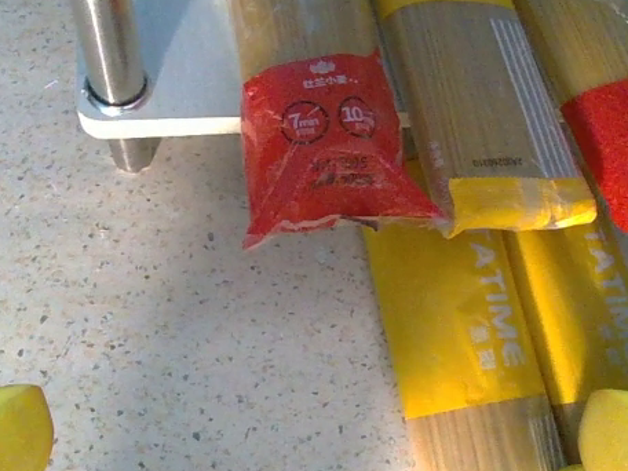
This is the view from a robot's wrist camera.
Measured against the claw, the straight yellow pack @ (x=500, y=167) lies right.
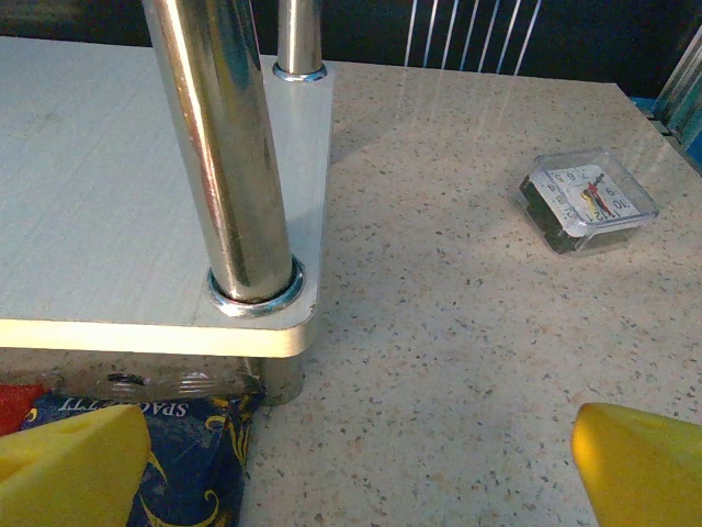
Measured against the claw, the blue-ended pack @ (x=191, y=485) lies left.
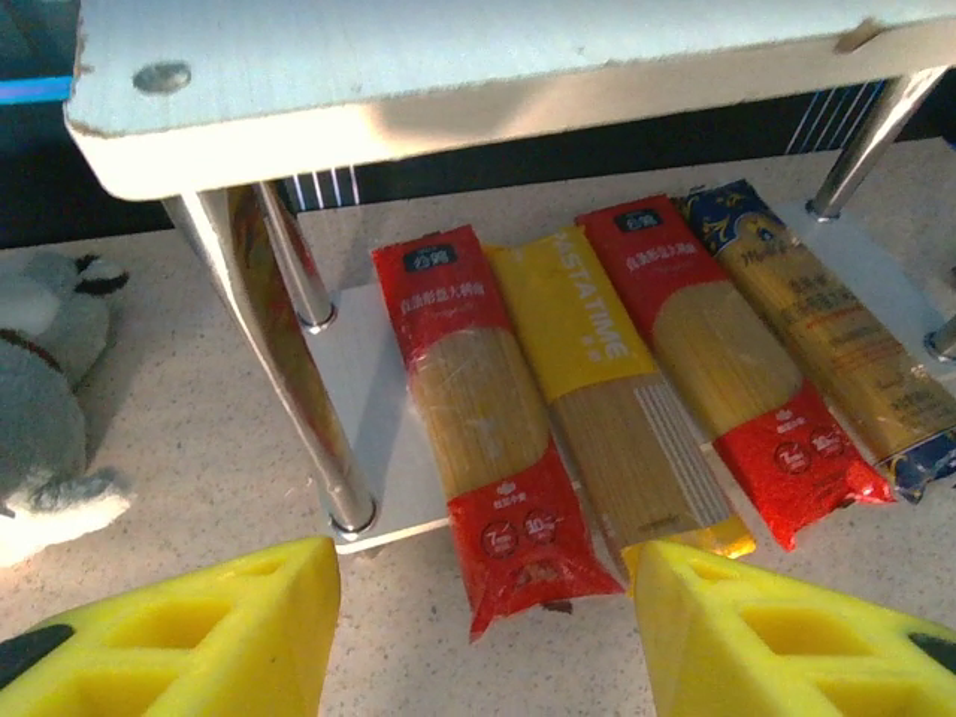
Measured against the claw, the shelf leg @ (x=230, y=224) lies left.
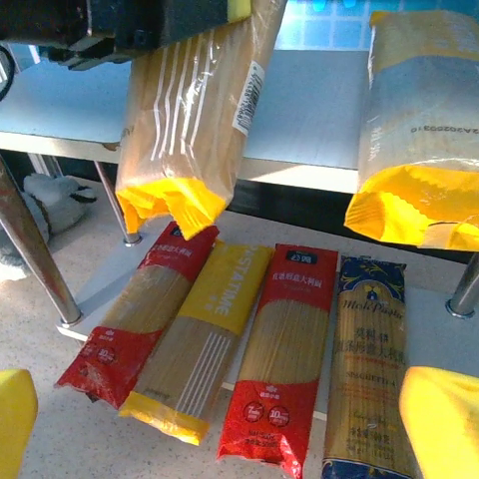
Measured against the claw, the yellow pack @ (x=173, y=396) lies left.
